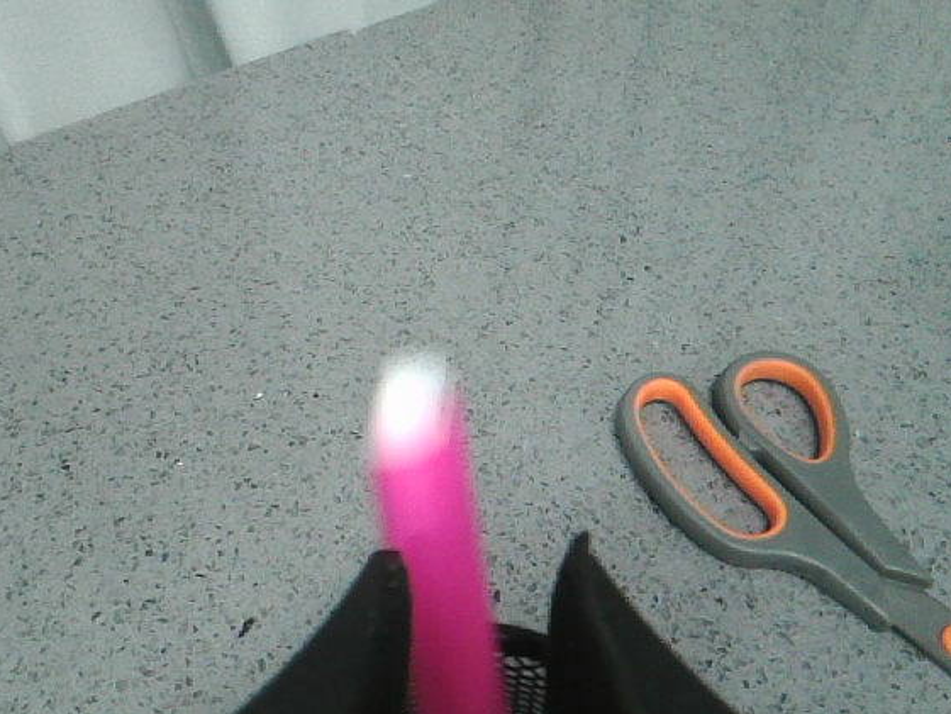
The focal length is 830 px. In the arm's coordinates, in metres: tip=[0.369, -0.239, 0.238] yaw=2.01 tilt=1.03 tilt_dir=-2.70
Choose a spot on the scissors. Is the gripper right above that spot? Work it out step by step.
Scissors: pixel (828, 538)
Going straight down, the gripper lands at: (481, 612)
Gap right in the picture ≈ 0.109 m
Gap up in the picture ≈ 0.076 m
Picture right, in the arm's axes = (cos(yaw), sin(yaw)) = (cos(2.01), sin(2.01)) = (-0.425, 0.905)
Picture up, in the arm's axes = (-sin(yaw), cos(yaw)) = (-0.905, -0.425)
Move = gap right × picture right + gap up × picture up = 0.109 × (-0.425, 0.905) + 0.076 × (-0.905, -0.425) = (-0.115, 0.066) m
New position = tip + move = (0.369, -0.239) + (-0.115, 0.066) = (0.254, -0.173) m
Distance to move = √((-0.115)² + 0.066²) = 0.133 m
Lined up (within 0.02 m)? 0.133 ≥ 0.02, so no
